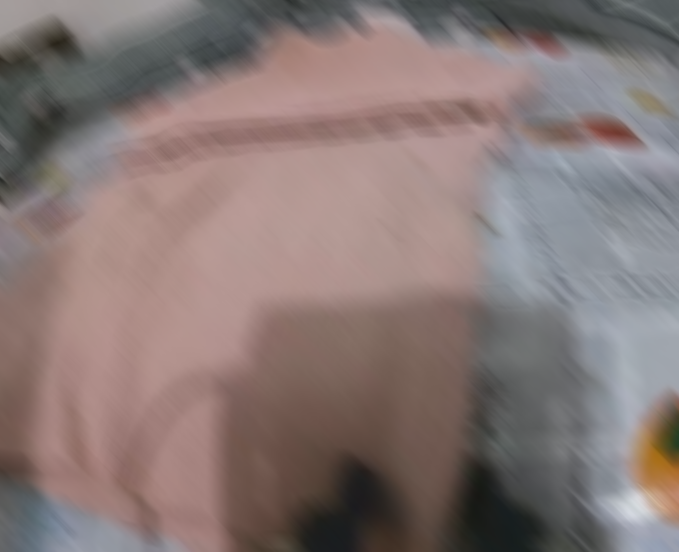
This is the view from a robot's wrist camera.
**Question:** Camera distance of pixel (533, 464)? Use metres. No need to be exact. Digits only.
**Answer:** 0.10

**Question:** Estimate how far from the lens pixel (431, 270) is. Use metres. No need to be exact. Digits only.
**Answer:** 0.15

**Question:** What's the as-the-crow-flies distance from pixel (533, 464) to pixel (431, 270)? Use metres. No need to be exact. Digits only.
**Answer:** 0.08

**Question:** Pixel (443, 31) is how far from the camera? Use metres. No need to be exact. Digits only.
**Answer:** 0.45

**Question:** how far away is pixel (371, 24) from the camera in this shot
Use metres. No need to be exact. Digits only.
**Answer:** 0.44

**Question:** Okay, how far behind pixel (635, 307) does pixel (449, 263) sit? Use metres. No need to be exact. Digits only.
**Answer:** 0.04

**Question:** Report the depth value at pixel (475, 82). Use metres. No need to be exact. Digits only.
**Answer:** 0.36

